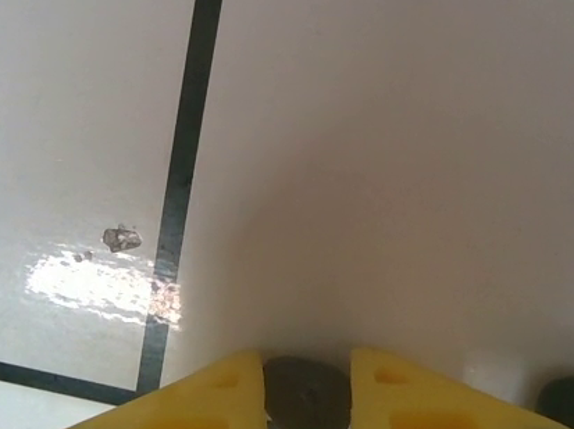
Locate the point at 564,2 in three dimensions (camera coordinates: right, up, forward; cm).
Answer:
(3.9, 3.0, 7.4)

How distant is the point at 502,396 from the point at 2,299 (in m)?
0.087

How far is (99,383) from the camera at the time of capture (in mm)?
99

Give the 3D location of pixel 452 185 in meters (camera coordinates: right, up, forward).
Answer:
(0.025, 0.005, 0.084)

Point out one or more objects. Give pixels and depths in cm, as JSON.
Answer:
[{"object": "black earbud", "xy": [307, 406], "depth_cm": 9.3}, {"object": "table", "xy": [477, 117], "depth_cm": 8.0}]

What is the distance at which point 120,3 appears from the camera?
0.256 feet

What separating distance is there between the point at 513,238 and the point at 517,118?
0.74 inches

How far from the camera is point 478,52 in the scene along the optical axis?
0.077 meters

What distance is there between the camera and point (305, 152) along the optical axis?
84 millimetres

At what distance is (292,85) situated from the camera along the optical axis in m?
0.080

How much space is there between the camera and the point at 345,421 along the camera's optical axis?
94 mm

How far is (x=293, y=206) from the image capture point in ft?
0.284

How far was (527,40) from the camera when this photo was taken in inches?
3.00

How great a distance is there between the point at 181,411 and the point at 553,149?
0.212 feet

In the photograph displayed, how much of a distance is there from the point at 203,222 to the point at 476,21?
51 mm
